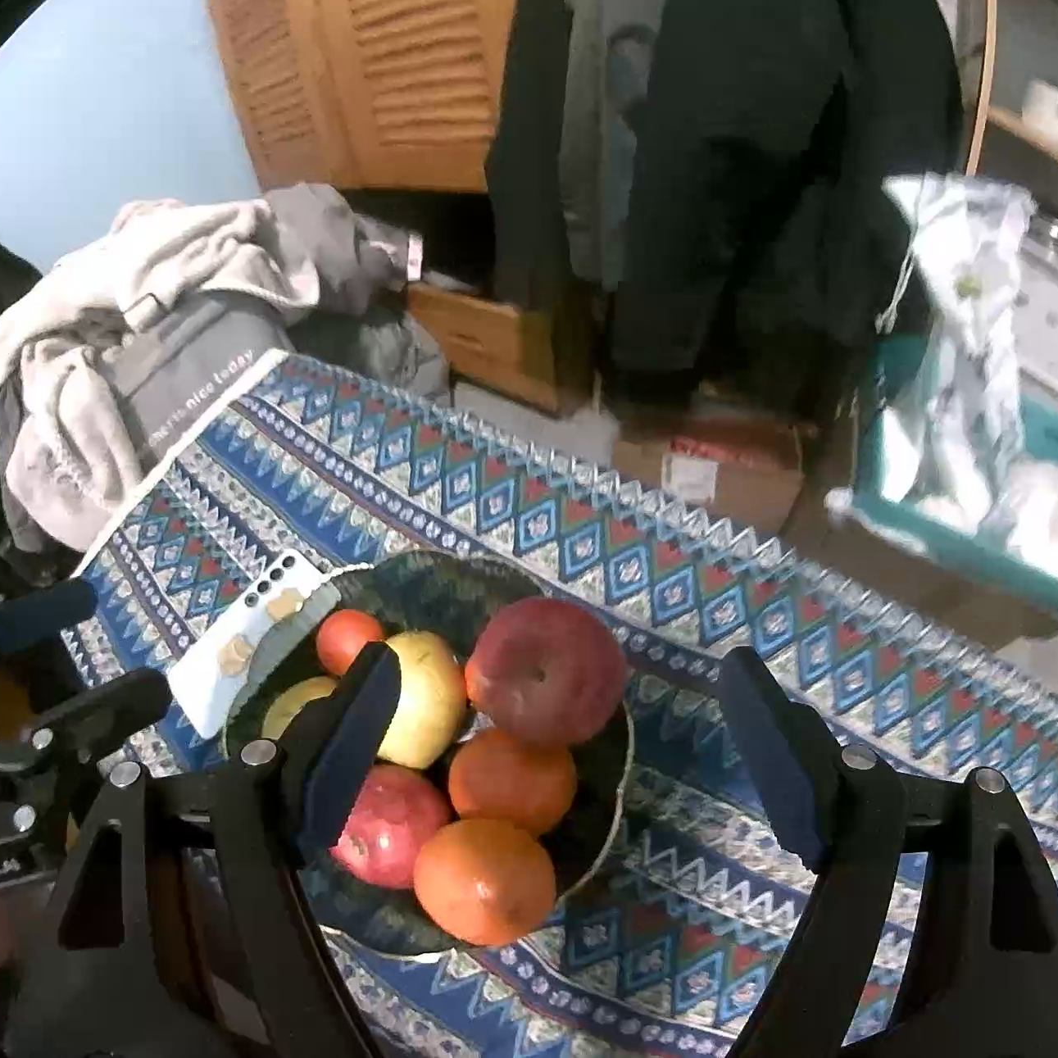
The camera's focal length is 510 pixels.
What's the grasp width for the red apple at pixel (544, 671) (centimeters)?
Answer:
7.0 cm
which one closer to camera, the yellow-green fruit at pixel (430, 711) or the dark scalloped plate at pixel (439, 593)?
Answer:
The yellow-green fruit
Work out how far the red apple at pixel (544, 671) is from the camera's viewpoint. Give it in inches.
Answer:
8.5 in
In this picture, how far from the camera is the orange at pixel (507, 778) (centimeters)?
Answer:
22.1 cm
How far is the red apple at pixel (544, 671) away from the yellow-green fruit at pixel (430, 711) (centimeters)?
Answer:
7.8 cm
